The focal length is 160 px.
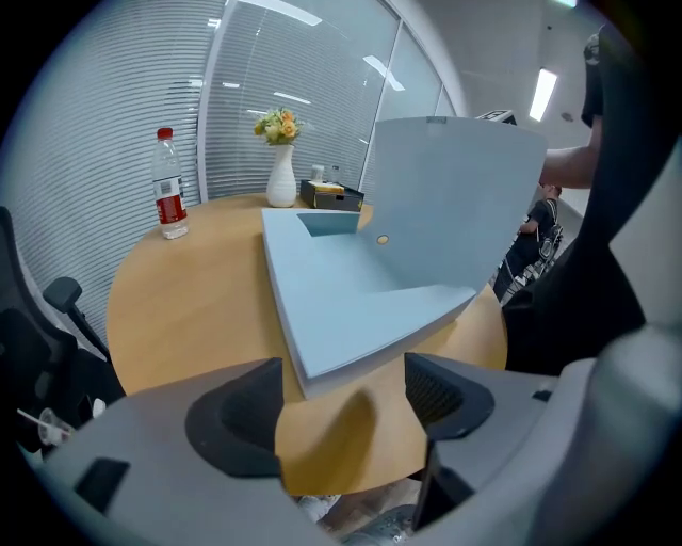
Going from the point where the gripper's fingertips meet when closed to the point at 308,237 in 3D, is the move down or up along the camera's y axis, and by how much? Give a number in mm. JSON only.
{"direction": "up", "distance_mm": 103}

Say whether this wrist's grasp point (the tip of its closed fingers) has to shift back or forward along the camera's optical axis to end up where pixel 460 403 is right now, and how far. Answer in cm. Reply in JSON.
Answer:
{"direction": "back", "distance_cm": 7.1}

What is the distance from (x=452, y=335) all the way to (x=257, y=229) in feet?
1.392

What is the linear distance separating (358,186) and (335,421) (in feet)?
4.653

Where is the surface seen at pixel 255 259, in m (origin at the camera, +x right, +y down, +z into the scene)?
(-0.145, -0.024, 0.245)

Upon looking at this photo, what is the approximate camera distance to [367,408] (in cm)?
10.7

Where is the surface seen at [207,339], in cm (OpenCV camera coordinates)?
(-13.4, 6.5, 12.4)

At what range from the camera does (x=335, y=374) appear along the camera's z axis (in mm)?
91

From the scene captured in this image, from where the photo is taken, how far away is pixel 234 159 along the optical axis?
0.568 metres

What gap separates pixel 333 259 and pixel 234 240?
0.204 meters

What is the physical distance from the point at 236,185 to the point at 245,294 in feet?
2.524

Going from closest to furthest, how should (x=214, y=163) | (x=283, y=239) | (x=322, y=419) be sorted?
(x=322, y=419)
(x=283, y=239)
(x=214, y=163)

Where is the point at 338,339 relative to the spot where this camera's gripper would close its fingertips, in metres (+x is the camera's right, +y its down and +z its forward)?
(-0.011, -0.011, -0.011)

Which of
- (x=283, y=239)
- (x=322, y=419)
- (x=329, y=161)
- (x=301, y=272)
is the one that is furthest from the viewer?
(x=329, y=161)

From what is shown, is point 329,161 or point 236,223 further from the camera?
point 329,161

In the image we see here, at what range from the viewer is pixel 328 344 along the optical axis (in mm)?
94

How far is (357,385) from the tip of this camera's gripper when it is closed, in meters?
0.046

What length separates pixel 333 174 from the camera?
0.654 m

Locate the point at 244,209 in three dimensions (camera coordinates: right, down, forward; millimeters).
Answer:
(-320, -211, 453)

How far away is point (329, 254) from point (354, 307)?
19.1 cm

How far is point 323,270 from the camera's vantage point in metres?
0.155

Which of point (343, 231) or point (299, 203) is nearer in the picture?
point (343, 231)

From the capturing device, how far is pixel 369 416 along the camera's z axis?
0.335 feet

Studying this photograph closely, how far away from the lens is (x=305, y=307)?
0.376 feet

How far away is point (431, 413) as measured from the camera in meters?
0.053

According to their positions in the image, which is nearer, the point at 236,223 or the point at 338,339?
the point at 338,339

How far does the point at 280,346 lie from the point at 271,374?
73mm
